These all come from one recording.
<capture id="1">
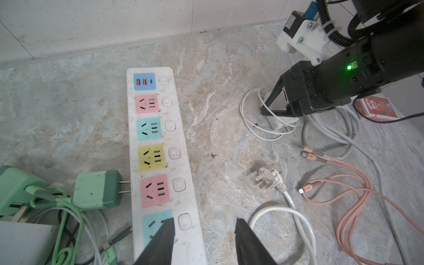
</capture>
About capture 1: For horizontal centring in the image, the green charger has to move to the right.
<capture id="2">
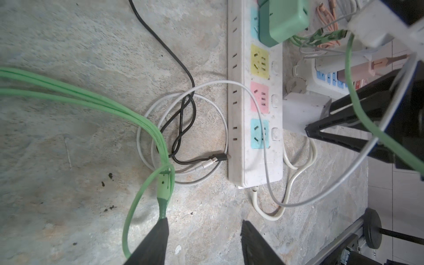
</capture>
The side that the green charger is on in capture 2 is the right.
